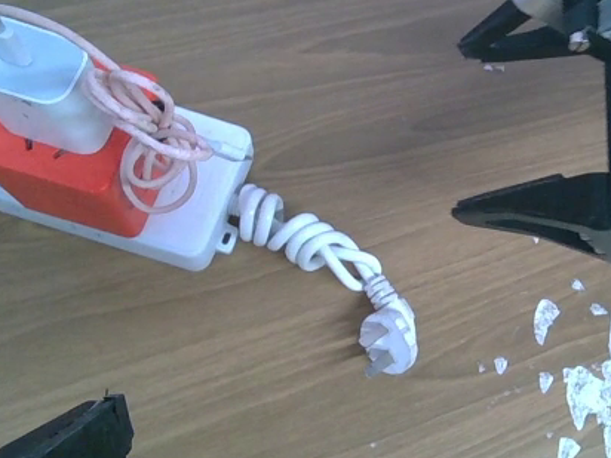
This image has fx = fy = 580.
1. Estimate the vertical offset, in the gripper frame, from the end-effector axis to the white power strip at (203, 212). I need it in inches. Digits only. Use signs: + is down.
1.9
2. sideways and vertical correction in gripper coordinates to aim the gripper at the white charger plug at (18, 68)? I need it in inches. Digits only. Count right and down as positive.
[-5.1, -1.4]
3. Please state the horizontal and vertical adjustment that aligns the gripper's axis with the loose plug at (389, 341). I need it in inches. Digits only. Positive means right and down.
[-0.1, 4.3]
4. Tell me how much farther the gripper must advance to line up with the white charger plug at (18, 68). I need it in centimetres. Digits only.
12.9
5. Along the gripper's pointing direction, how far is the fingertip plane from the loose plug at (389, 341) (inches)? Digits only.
6.7
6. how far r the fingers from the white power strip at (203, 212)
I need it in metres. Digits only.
0.226
